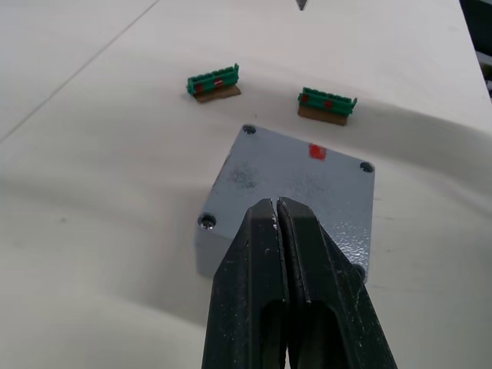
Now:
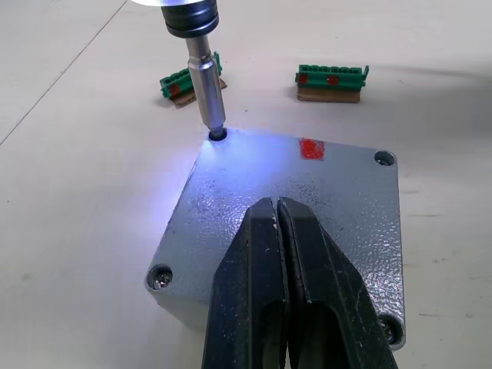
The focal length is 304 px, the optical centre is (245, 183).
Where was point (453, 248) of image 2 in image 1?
[402, 243]
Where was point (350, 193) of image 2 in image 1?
[339, 187]
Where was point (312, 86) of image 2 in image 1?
[311, 106]
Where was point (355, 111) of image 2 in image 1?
[342, 131]
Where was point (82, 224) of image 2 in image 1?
[117, 186]
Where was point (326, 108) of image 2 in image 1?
[319, 126]
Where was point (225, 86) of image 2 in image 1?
[239, 93]
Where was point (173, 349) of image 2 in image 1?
[191, 288]
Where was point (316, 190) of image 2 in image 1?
[316, 181]
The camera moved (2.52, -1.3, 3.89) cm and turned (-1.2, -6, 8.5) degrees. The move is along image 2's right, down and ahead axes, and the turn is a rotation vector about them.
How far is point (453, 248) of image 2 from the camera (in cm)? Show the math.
Match in image 1: (402, 243)
Lens distortion: small
With the camera's turn undone = (402, 243) rotated by (1.2, 6, -8.5) degrees = (451, 212)
Parallax in y = 212 - 248 = -36 px
Pixels from centre = 212 - 183 = 29 px
Depth = (focal length · move down - pixels from centre · move ahead) / parallax = (304 · (-1.3) - 29 · 3.89) / (-36) = (-395.2 - 112.81) / (-36) = -508.01 / (-36) = 14.1 cm
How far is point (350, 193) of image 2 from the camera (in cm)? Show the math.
Match in image 1: (339, 187)
Lens distortion: small
With the camera's turn undone = (339, 187) rotated by (1.2, 6, -8.5) degrees = (374, 164)
Parallax in y = 164 - 193 = -29 px
Pixels from centre = 164 - 183 = -19 px
Depth = (focal length · move down - pixels from centre · move ahead) / parallax = (304 · (-1.3) - (-19) · 3.89) / (-29) = (-395.2 - (-73.91)) / (-29) = -321.29 / (-29) = 11.1 cm
